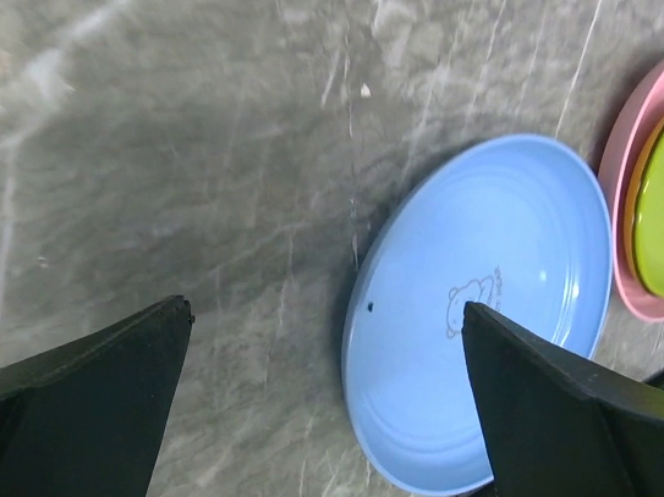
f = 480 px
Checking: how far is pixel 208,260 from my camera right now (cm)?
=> Pixel 208,260 sits about 19.2 centimetres away.
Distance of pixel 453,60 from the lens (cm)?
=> Roughly 23.3 centimetres.
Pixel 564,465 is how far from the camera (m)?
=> Roughly 0.079 metres.
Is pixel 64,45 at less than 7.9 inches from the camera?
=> Yes
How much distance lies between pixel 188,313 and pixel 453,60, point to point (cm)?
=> Close to 17.4 centimetres.
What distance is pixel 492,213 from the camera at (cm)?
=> Approximately 25.9 centimetres.
